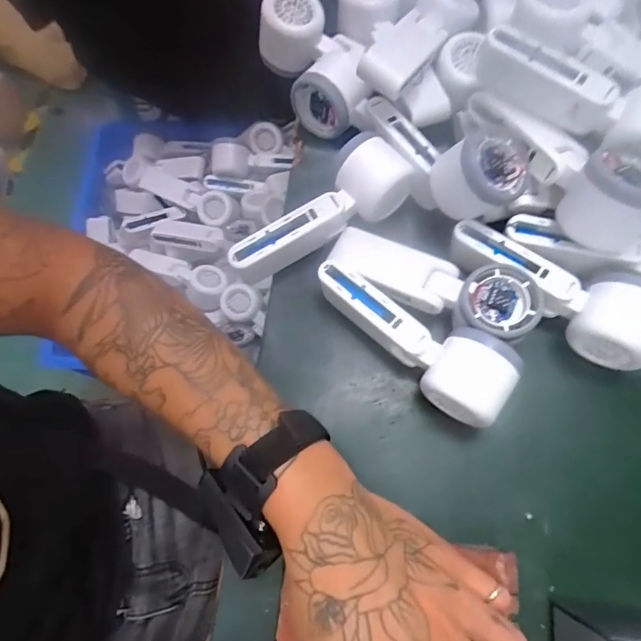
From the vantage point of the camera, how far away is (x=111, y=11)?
60.1 cm

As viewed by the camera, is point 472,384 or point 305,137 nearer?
point 472,384

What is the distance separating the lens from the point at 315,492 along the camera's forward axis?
0.876 feet

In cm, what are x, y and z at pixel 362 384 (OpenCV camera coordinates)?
(3.4, 5.1, 36.3)

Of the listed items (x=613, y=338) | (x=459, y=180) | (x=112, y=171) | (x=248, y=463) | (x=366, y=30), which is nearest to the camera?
(x=248, y=463)

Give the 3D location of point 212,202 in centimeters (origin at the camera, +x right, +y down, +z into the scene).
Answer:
(-16.5, -18.1, 71.4)

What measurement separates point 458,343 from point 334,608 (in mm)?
185

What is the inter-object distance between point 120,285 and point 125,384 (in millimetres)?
67

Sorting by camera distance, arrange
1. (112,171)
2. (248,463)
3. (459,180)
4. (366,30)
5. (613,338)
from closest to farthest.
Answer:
(248,463)
(613,338)
(459,180)
(366,30)
(112,171)

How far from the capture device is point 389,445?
348mm

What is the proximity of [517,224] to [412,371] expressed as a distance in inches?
5.64

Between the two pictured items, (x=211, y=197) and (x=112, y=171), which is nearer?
(x=211, y=197)

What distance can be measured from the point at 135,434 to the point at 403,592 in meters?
0.35

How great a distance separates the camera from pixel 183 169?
739mm

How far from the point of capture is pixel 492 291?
33.0 cm

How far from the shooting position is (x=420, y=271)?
35.2 centimetres

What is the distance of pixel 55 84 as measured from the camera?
1231mm

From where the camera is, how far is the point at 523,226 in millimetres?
358

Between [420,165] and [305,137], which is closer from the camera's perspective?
[420,165]

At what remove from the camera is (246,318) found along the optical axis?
67.3 centimetres

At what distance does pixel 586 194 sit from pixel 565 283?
6.4cm

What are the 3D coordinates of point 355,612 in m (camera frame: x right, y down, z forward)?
(0.018, 0.146, 0.228)

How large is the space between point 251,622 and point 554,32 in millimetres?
484
